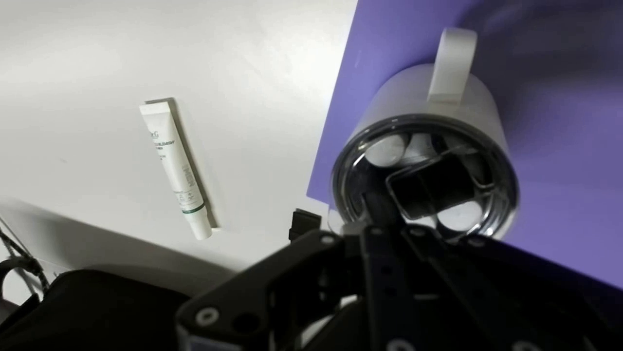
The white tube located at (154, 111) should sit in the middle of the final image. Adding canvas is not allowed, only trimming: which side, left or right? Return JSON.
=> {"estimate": "right"}
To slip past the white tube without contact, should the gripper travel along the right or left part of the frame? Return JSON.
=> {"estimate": "right"}
